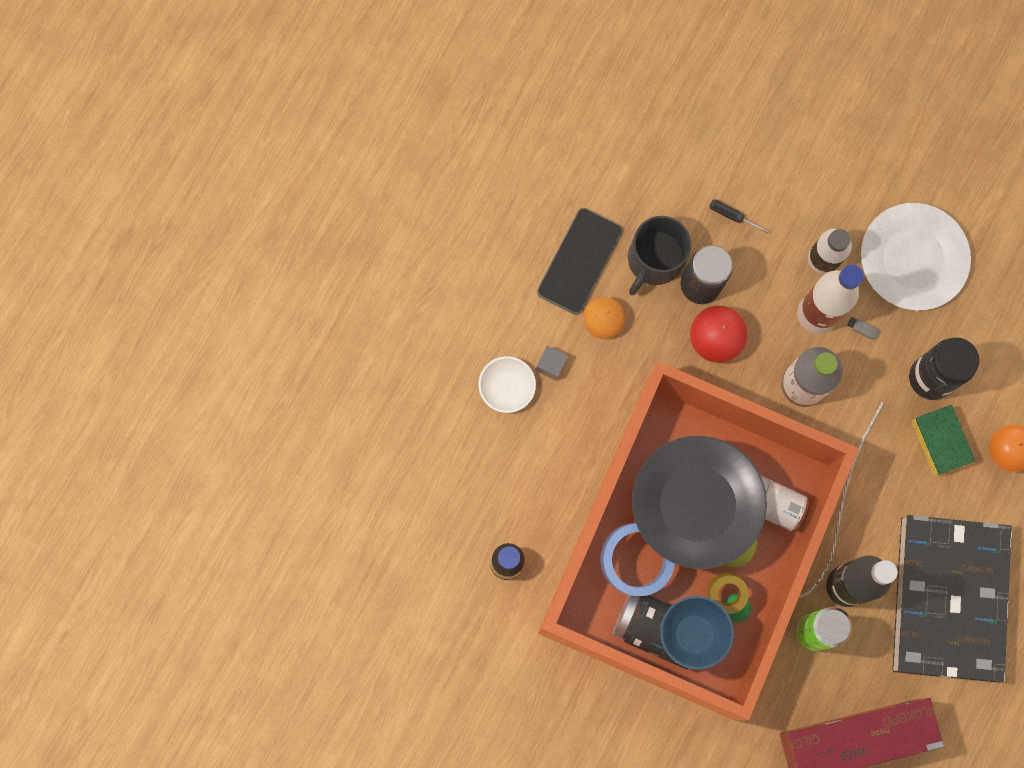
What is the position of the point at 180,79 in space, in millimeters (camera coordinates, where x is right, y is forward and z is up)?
(-487, 2742, 447)

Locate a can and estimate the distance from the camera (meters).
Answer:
[824, 629], 2.498 meters

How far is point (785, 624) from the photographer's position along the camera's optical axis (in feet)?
8.238

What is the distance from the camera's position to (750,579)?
8.653ft

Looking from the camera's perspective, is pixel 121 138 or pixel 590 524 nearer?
pixel 590 524

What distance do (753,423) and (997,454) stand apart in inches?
13.83

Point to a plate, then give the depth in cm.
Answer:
[916, 256], 273.4 cm

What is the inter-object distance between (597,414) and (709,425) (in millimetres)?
161

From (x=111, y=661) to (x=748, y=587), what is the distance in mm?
894

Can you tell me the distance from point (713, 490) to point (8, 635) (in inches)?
39.16

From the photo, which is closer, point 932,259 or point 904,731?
point 904,731

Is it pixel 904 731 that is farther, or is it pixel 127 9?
pixel 127 9

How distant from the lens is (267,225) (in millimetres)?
2707

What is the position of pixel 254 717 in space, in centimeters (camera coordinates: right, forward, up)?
(-35.5, 257.7, -46.0)

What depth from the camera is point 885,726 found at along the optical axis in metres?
2.539

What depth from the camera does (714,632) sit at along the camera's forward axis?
2541mm

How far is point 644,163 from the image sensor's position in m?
2.747

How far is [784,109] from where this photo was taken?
2.772m

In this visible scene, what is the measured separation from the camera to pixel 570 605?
103.17 inches
